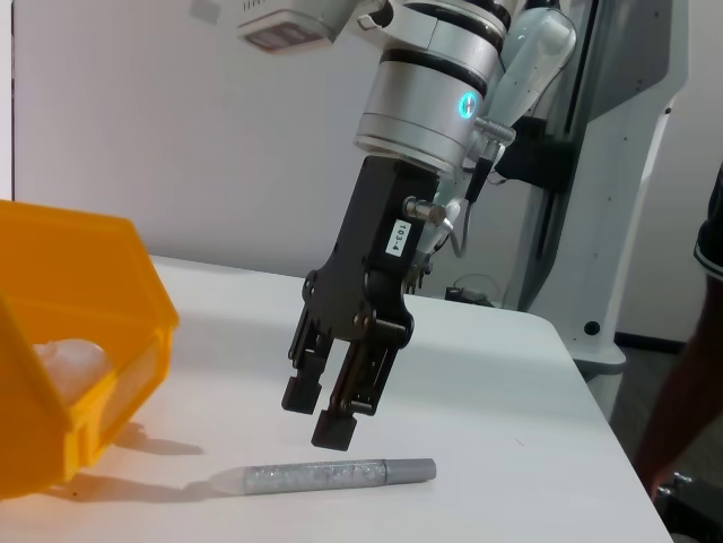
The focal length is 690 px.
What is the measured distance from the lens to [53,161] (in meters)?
0.762

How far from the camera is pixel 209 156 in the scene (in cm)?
75.7

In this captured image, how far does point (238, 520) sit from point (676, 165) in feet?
8.468

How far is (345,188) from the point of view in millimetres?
766

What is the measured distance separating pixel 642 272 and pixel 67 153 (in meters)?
2.393

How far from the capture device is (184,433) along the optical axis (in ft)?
1.392

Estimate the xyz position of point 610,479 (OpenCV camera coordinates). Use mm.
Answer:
(164, 131, 445)

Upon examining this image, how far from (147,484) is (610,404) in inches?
70.30

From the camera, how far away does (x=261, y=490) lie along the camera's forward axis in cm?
37.5

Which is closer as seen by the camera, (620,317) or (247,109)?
(247,109)

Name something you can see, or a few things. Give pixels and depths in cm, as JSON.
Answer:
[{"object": "knife", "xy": [329, 476], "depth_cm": 38.6}]

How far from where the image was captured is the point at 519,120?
1.913m

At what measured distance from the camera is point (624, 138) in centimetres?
179.9

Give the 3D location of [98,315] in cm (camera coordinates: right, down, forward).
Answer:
(-15.7, 2.5, 42.8)

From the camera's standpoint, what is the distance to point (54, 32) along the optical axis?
0.724 metres

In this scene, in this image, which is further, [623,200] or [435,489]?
[623,200]

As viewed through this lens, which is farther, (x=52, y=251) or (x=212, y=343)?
(x=212, y=343)

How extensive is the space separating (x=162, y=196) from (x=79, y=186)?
9.1 cm
